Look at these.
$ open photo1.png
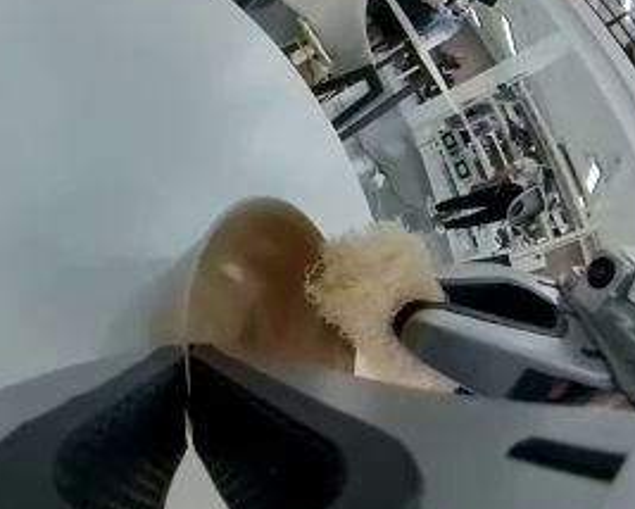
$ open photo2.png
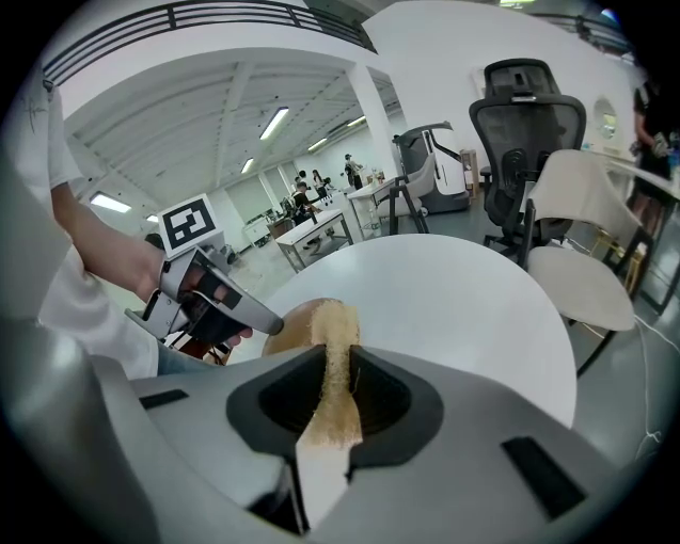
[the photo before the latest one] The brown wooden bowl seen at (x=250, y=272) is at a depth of 170 millimetres.
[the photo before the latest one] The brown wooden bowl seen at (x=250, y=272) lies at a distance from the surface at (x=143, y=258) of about 53 millimetres.
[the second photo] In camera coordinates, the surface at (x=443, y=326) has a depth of 165 millimetres.
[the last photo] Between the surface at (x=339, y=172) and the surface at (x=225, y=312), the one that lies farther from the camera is the surface at (x=339, y=172).
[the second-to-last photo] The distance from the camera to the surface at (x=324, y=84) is 1038 millimetres.
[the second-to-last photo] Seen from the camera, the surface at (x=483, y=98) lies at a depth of 4372 millimetres.
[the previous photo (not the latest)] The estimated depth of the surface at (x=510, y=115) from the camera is 4301 millimetres.
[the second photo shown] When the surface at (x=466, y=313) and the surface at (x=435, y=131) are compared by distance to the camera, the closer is the surface at (x=466, y=313).
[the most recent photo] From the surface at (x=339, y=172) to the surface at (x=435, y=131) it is 3859 millimetres.
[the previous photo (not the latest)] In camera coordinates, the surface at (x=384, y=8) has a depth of 1639 millimetres.
